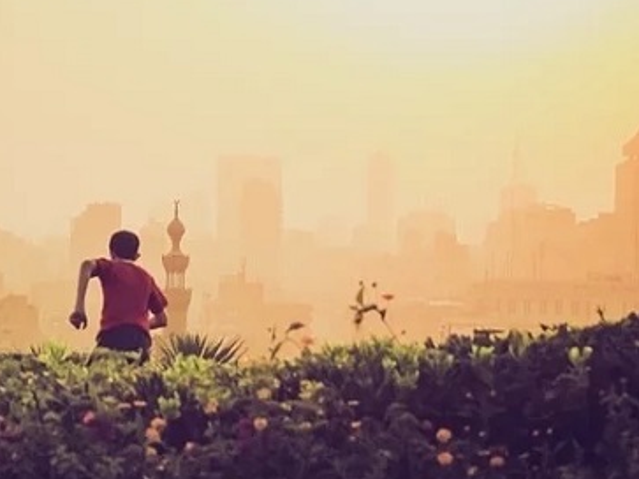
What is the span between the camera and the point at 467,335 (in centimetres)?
1179

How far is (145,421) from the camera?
1016cm

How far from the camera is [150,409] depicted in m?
10.4

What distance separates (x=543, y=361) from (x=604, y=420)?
659mm

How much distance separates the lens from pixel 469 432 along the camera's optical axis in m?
10.3

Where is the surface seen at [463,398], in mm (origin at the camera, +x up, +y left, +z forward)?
(-1011, -908, 10480)

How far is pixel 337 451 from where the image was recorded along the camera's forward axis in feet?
32.2

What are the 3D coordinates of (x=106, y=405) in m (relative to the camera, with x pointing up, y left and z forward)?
(-1.06, 1.35, 10.21)

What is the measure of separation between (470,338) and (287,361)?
1324mm

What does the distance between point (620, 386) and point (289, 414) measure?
6.93 ft

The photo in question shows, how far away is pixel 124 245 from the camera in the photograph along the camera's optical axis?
48.8 feet

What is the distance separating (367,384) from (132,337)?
171 inches

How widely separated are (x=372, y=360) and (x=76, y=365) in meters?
2.46

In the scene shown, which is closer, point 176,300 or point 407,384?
point 407,384

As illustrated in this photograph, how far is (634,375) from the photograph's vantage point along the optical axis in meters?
10.6

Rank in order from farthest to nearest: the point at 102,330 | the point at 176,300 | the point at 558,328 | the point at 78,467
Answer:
the point at 176,300
the point at 102,330
the point at 558,328
the point at 78,467

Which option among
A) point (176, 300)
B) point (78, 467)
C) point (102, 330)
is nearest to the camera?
point (78, 467)

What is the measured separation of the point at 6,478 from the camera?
367 inches

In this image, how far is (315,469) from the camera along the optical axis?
9692 mm

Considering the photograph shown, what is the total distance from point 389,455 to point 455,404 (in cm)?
91

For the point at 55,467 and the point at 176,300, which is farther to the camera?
the point at 176,300

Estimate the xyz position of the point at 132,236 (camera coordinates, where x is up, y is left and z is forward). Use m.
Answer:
(0.02, 1.72, 14.83)

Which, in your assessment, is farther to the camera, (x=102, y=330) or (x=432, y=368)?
(x=102, y=330)
